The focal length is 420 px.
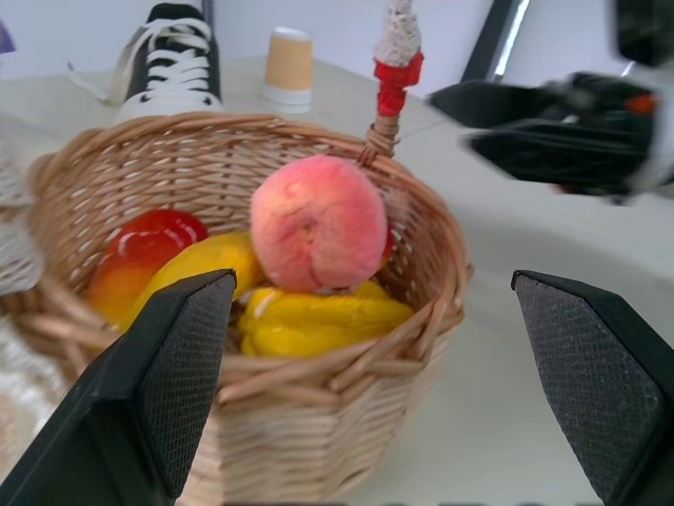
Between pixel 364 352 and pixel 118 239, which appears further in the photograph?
pixel 118 239

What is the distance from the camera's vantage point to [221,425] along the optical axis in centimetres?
12.1

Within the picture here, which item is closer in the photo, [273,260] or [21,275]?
[21,275]

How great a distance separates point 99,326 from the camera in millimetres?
114

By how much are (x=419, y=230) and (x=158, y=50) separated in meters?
0.33

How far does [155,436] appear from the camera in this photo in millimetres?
62

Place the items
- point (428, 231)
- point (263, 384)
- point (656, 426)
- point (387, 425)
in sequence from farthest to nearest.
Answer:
point (428, 231) > point (387, 425) > point (263, 384) > point (656, 426)

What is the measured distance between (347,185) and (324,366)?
91mm

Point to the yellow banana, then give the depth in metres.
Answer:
(317,317), 0.189 metres

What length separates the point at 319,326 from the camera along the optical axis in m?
0.19

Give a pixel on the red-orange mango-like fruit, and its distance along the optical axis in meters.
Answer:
(142, 254), 0.209 meters

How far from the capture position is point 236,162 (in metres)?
0.27

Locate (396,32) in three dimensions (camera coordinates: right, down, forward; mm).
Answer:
(28, -106, 196)

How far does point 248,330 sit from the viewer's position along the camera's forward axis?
19.0 centimetres

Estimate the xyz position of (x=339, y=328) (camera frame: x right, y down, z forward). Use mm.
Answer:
(1, 33, 190)

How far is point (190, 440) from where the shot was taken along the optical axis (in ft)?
0.24

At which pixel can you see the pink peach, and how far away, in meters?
(318, 224), 0.181 meters

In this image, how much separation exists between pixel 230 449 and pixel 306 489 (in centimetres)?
5.3

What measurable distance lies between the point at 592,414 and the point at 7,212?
14.4cm

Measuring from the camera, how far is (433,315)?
0.14 m
